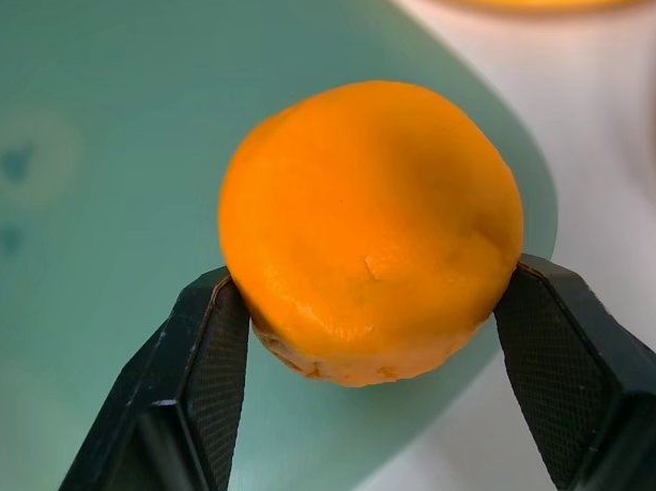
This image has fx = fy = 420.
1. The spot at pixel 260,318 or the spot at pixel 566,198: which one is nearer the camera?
spot at pixel 260,318
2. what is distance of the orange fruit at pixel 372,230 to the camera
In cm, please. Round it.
7
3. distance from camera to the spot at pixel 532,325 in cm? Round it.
8
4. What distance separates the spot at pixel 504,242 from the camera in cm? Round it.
8
